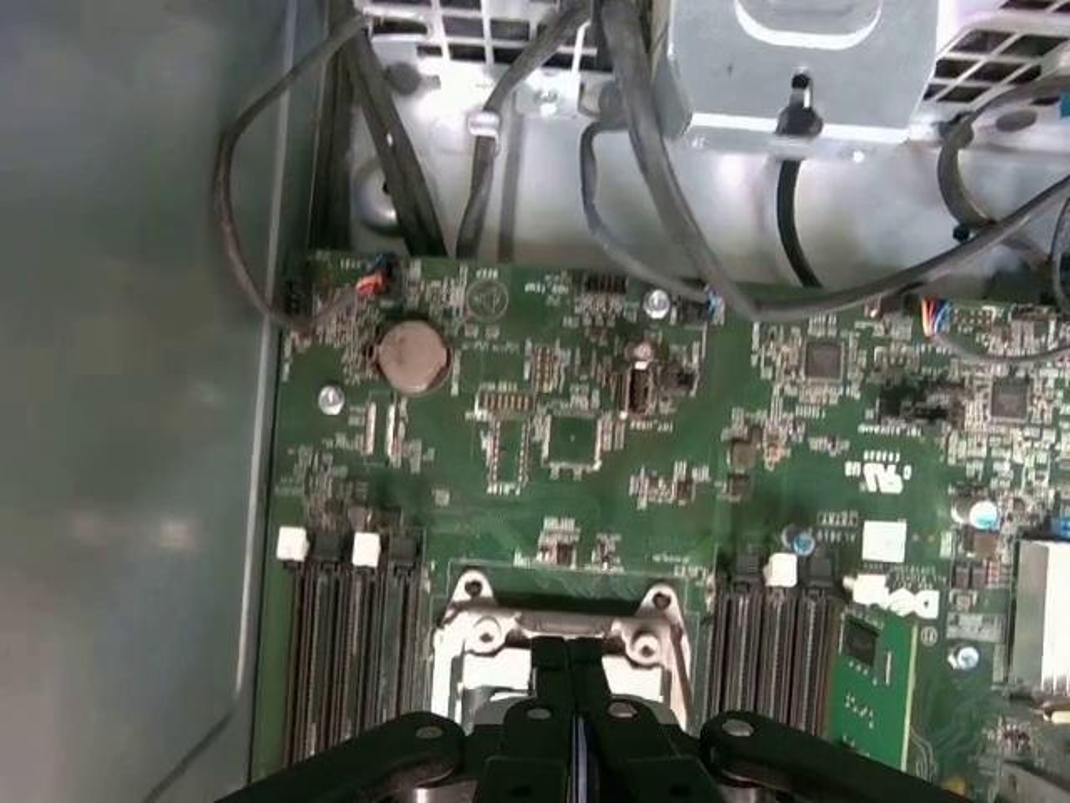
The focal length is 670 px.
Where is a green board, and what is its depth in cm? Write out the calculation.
Location: (763, 434)
Edge pixels: (279, 368), (1012, 573)
Apparent size = sqrt((1012 - 279)^2 + (573 - 368)^2) = 761 px
True size: about 23.0 cm
Distance = focal length * true size / apparent size = 670 * 23.0 / 761 = 20.2 cm
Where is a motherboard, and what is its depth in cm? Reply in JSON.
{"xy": [793, 517], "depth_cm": 19.9}
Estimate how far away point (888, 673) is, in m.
0.17
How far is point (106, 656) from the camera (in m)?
0.13
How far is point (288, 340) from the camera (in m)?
0.20
